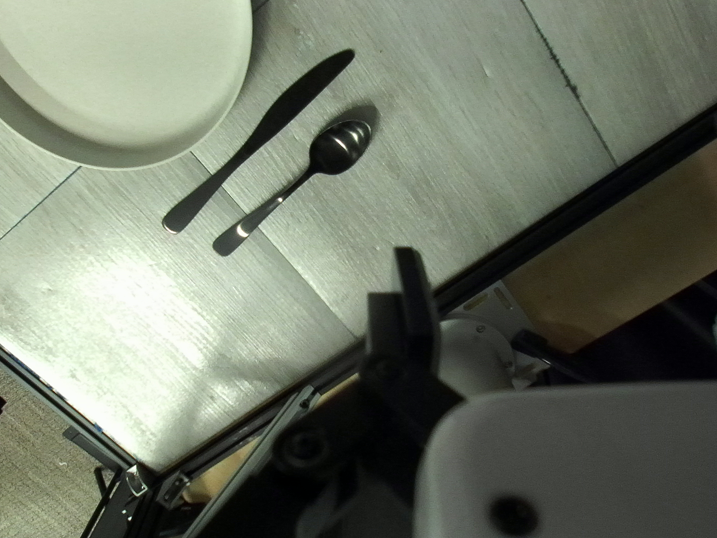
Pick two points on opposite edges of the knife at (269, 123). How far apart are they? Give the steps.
Actual size ≈ 23.8 cm
Opposite edges: (165, 228), (344, 50)
Apparent size = √((344 - 165)² + (228 - 50)²) = 252 px
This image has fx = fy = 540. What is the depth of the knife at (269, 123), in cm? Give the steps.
Distance from the camera = focal length · actual size / apparent size = 540 · 23.8 / 252 = 51.0 cm
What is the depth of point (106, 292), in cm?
55.4
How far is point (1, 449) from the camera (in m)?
1.865
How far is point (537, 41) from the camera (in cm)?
46.4
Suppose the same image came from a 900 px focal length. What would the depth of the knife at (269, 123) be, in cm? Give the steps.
Distance from the camera = focal length · actual size / apparent size = 900 · 23.8 / 252 = 85.0 cm
